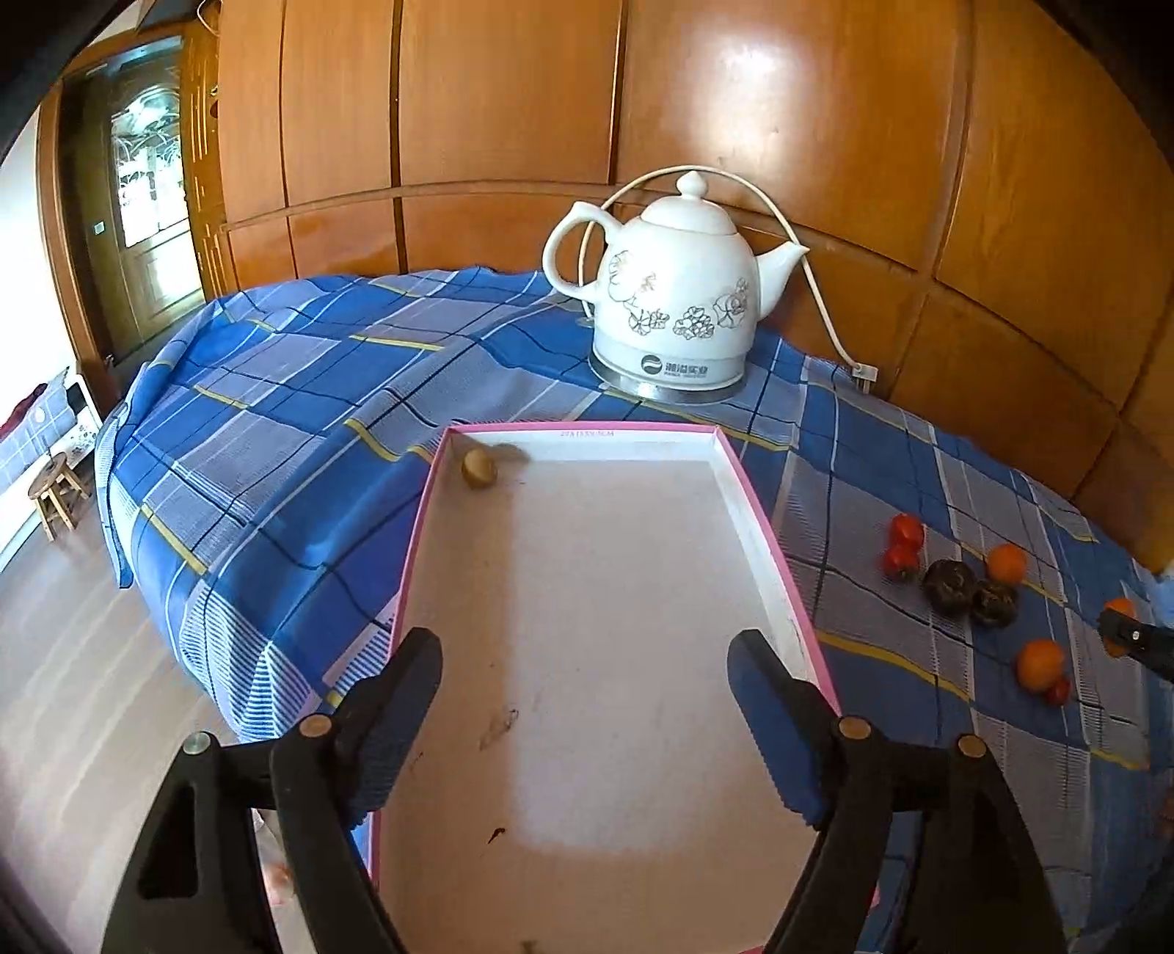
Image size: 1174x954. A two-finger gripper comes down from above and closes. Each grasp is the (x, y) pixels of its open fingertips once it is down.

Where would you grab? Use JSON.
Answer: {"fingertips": [[876, 564], [922, 571]]}

